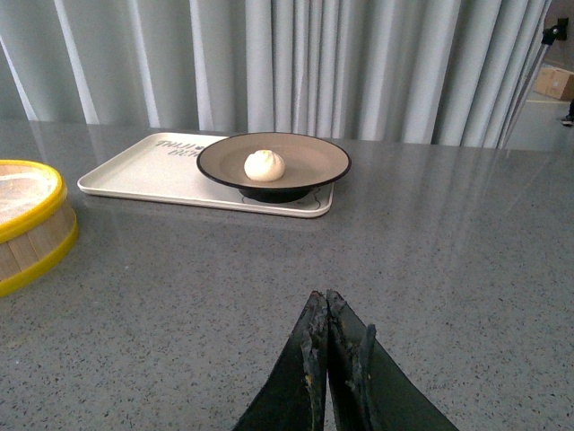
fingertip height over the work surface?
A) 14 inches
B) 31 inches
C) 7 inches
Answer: C
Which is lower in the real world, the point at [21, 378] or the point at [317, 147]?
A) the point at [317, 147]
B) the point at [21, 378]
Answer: B
